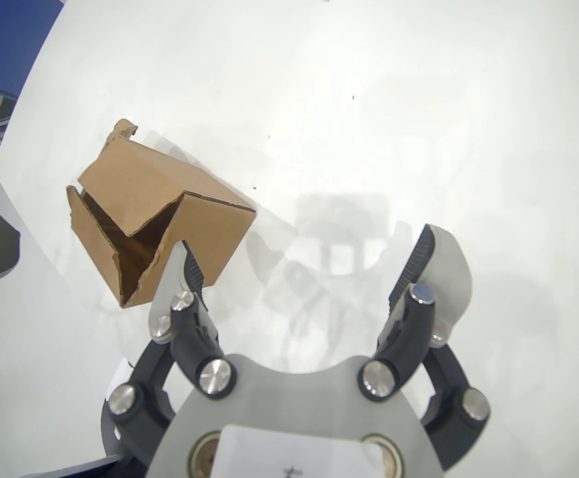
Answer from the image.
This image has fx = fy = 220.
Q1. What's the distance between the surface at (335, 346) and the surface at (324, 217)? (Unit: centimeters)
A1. 9.8 centimeters

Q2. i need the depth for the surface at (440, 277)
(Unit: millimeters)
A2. 75 millimeters

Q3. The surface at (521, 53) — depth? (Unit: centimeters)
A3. 13.7 centimeters

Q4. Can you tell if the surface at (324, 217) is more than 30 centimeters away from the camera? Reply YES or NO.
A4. NO

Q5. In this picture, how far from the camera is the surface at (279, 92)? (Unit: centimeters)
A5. 19.3 centimeters

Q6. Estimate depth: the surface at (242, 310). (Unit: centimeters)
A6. 19.4 centimeters

